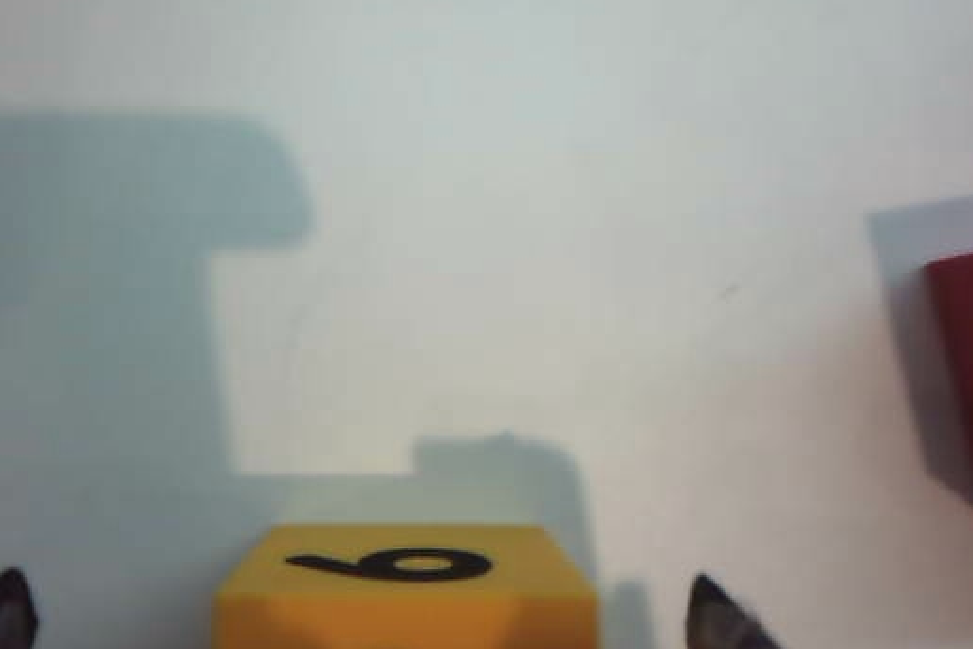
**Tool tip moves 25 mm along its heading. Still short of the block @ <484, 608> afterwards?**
no

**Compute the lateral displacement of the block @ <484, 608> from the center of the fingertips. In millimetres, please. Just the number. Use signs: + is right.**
15

